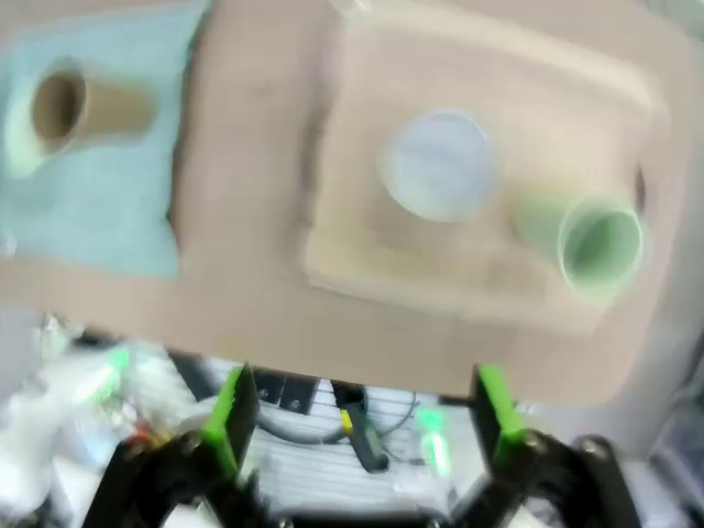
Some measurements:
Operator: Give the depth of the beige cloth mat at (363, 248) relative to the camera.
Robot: About 45.1 cm
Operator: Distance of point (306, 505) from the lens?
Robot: About 80.1 cm
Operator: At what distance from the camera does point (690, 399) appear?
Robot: About 138.2 cm
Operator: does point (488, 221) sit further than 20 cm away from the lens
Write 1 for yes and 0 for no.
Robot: 1
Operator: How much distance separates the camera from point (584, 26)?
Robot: About 36.5 cm
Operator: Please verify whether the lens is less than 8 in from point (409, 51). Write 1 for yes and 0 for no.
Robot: 0
